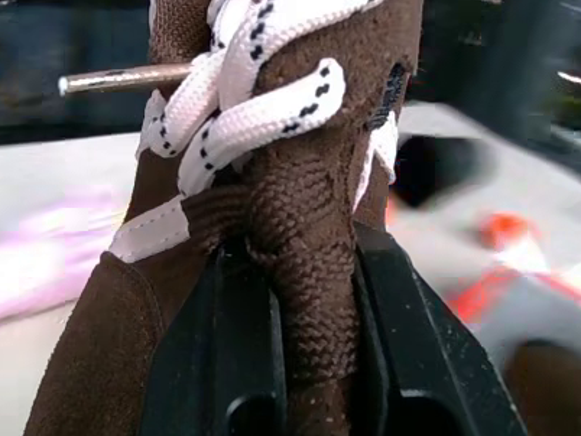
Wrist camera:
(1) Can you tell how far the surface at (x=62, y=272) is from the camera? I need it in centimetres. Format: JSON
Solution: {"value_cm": 32.7}
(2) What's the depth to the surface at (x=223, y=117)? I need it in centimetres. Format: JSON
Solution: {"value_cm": 7.1}
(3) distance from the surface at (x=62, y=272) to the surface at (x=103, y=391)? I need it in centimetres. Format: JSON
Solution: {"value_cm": 25.3}
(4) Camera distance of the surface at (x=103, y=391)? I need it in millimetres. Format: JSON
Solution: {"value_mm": 95}
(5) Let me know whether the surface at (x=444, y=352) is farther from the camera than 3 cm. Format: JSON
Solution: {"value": true}
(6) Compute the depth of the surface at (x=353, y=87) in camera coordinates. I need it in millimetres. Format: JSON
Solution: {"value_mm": 72}
